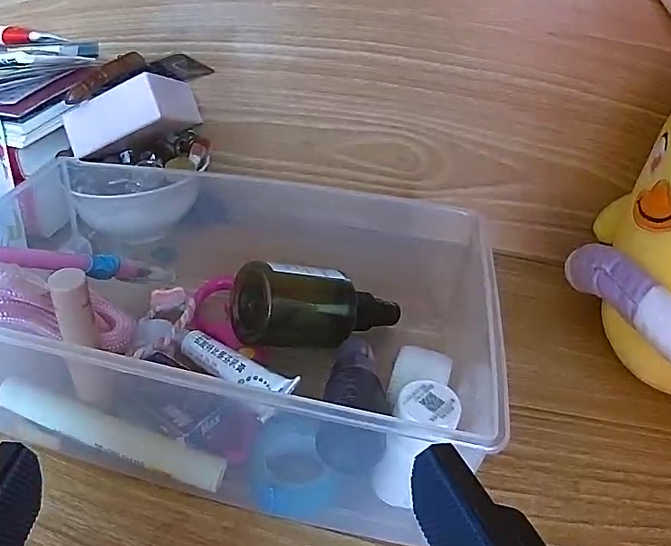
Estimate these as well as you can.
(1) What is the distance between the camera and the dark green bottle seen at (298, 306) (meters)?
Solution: 0.257 meters
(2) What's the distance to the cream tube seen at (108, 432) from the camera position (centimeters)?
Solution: 19.9 centimeters
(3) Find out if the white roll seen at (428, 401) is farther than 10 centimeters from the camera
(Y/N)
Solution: Y
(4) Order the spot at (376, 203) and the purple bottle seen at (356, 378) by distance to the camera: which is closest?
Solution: the purple bottle seen at (356, 378)
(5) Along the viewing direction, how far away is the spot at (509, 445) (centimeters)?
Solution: 25.3 centimeters
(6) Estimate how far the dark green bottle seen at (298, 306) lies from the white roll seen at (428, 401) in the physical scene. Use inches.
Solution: 3.2 inches
